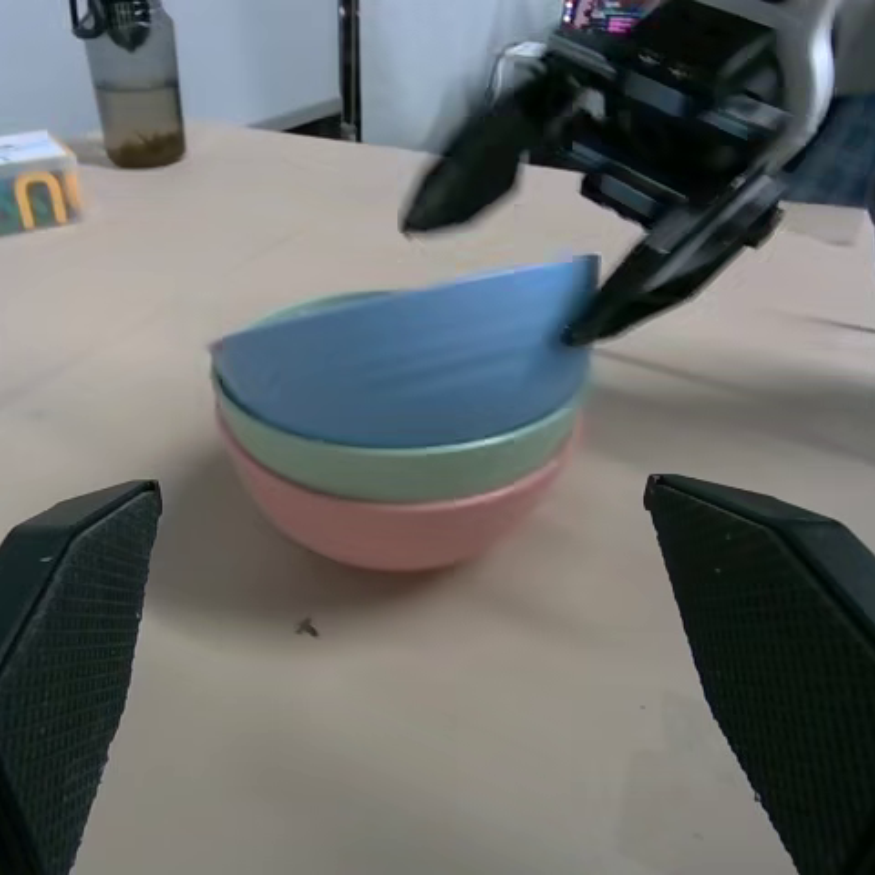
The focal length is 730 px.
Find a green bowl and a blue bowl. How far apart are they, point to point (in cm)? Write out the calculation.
Green bowl: at (482, 465), depth ≈ 21.0 cm
Blue bowl: at (458, 363), depth ≈ 19.4 cm
Gap in the image plane ≈ 2.9 cm
Depth gap = 21.0 - 19.4 = 1.6 cm
Straight-line distance = √(gap in the image plane² + depth gap²) = √(2.9² + 1.6²) = 3.3 cm
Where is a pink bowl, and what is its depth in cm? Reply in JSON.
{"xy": [352, 533], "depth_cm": 22.6}
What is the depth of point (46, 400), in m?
0.365
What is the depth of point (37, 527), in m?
0.077
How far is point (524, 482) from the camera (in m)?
0.222
